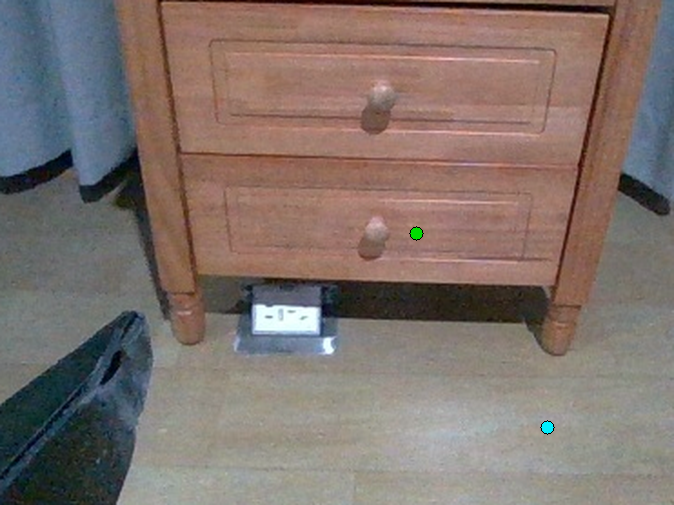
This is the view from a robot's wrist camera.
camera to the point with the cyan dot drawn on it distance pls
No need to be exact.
0.74 metres.
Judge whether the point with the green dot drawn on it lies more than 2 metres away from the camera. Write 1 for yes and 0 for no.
0
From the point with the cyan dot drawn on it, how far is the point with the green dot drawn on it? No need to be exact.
0.24 metres.
